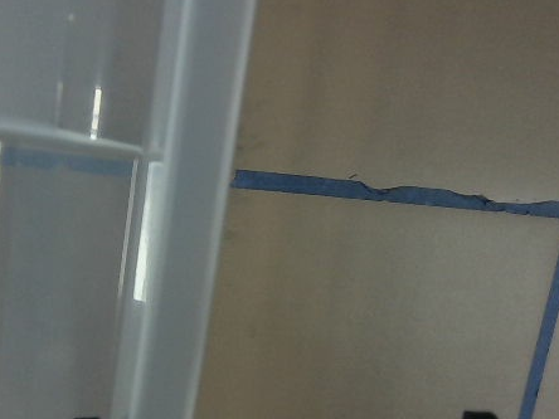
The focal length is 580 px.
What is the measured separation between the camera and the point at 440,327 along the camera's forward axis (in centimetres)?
36.0

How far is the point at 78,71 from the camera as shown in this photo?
285 mm

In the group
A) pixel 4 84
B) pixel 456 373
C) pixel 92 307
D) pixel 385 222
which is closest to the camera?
pixel 4 84

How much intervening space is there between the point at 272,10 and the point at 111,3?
3.17 inches

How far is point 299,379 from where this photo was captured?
34.7cm

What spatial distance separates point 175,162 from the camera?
0.304 metres

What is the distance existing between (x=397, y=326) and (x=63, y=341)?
193mm

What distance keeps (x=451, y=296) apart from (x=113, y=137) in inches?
8.56

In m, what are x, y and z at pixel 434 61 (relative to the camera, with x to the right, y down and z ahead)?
(0.084, -0.081, 0.323)

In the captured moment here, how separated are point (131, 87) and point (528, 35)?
0.218 metres

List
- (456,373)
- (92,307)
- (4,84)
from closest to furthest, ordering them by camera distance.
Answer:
(4,84) < (92,307) < (456,373)

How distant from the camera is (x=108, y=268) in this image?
0.309 metres

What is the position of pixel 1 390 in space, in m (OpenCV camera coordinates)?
(-0.152, 0.100, 0.309)

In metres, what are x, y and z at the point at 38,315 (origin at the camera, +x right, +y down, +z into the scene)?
(-0.130, 0.057, 0.305)

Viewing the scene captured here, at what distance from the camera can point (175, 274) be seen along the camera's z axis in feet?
1.041

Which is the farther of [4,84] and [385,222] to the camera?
[385,222]

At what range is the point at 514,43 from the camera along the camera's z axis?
33.1 centimetres

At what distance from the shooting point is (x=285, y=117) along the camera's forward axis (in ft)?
1.024

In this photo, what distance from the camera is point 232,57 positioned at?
0.299 m

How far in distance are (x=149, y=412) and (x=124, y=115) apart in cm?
17.0

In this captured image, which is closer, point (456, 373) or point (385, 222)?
point (385, 222)

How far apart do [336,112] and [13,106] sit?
0.167 metres

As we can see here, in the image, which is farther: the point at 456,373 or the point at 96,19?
the point at 456,373
